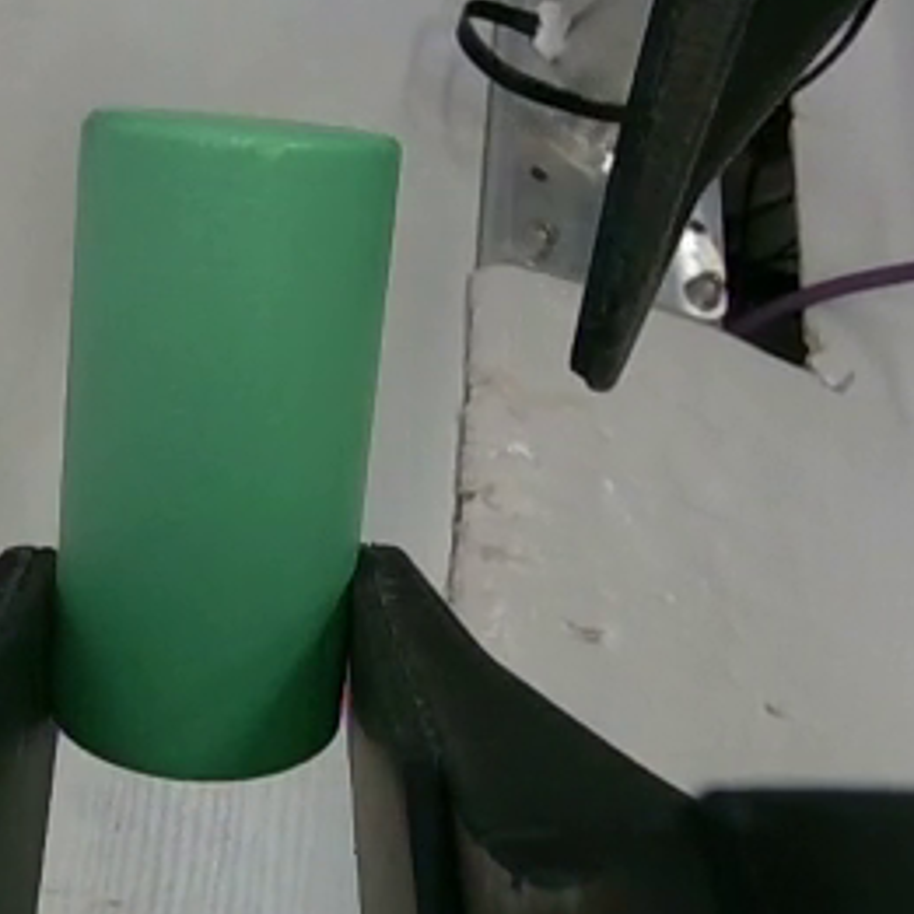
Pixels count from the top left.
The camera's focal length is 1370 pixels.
The real width of the green cylinder is roughly twenty-eight millimetres.
Physically, the green cylinder is about sixty-two millimetres in length.
